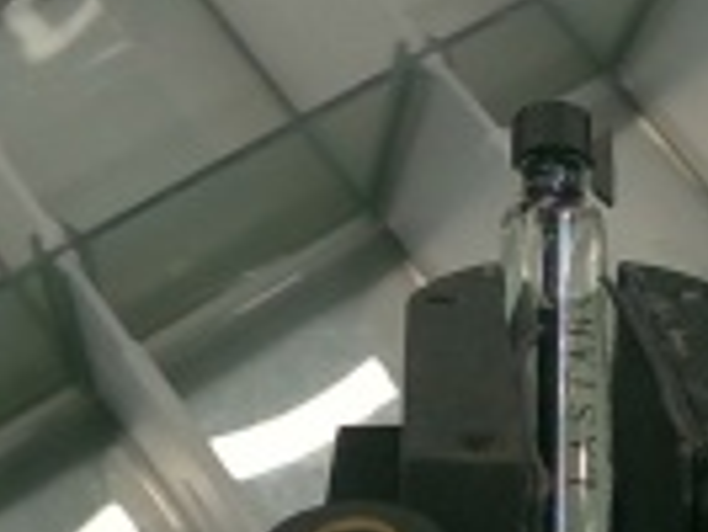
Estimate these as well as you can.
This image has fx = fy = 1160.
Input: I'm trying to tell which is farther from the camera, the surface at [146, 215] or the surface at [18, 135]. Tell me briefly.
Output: The surface at [18, 135] is the more distant one.
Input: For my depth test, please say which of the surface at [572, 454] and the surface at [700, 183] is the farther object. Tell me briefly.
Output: The surface at [700, 183] is deeper.
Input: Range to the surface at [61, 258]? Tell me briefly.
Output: 0.123m from the camera.
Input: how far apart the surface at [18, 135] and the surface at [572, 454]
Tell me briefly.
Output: That's roughly 0.111m.
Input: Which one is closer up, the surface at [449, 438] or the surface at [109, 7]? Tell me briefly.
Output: The nearer one is the surface at [449, 438].
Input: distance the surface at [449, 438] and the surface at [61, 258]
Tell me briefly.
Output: approx 0.058m
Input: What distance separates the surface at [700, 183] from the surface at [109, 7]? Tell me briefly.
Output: The distance is about 0.097m.
